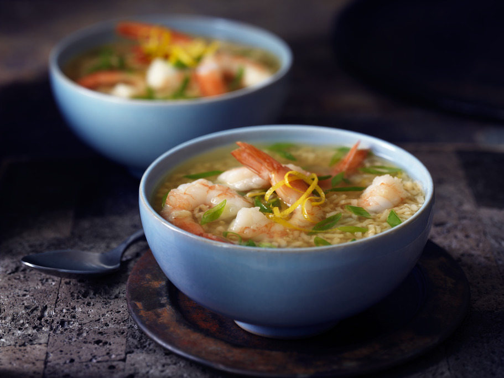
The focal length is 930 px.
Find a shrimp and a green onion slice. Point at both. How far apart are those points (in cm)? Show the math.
Shrimp: pixel (197, 201), depth ≈ 47.6 cm
Green onion slice: pixel (380, 170), depth ≈ 51.3 cm
Gap in the image plane ≈ 10.0 cm
Depth gap = 51.3 - 47.6 = 3.7 cm
Total distance = √(gap in the image plane² + depth gap²) = √(10.0² + 3.7²) = 10.7 cm
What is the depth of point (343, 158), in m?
0.529
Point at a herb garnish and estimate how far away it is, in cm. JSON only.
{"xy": [326, 223], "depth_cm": 46.2}
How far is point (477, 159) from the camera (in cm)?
66.1
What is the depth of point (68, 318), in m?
0.485
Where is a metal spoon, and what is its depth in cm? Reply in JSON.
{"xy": [79, 260], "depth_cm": 52.5}
